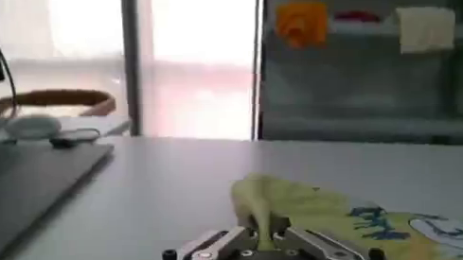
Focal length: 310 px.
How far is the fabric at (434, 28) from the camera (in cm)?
111.6
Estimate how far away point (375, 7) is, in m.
1.474
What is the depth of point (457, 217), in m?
0.349
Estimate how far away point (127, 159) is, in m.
0.515
